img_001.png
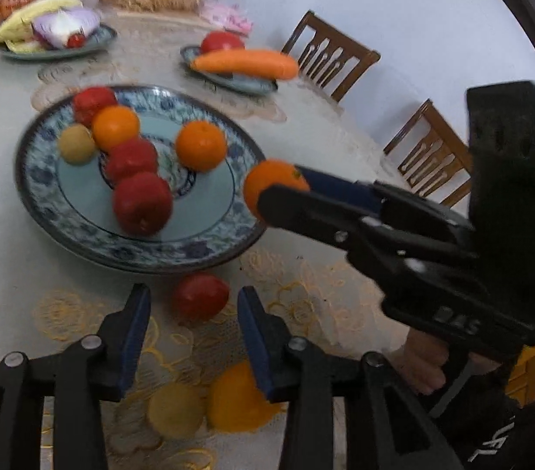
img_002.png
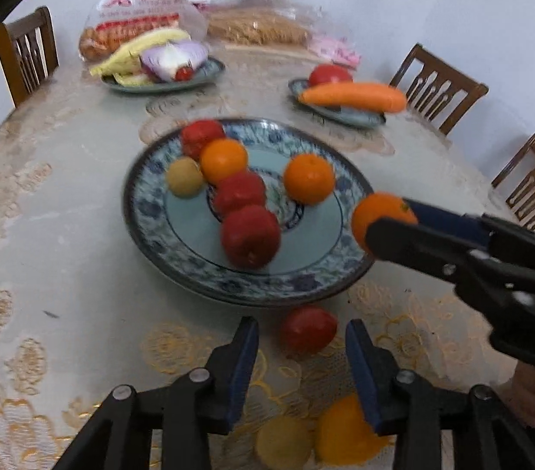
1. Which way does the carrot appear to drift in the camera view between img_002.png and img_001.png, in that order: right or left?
left
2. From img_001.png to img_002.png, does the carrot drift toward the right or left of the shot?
right
